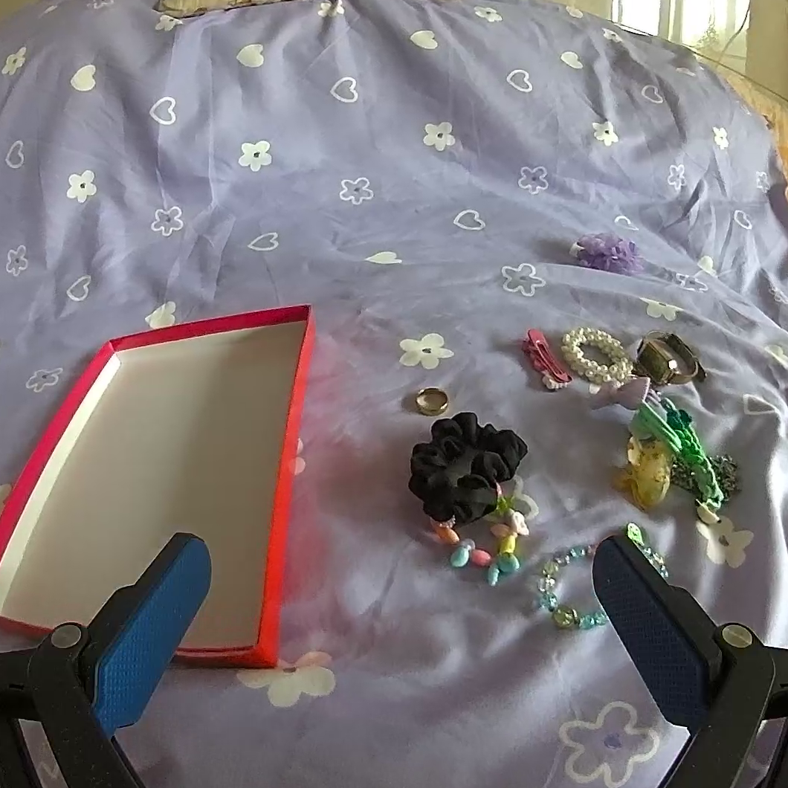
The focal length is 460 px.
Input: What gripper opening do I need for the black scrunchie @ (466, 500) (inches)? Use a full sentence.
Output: The breadth of the black scrunchie @ (466, 500) is about 2.0 in.
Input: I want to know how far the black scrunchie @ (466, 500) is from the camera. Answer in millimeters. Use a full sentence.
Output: The camera is separated from the black scrunchie @ (466, 500) by 225 mm.
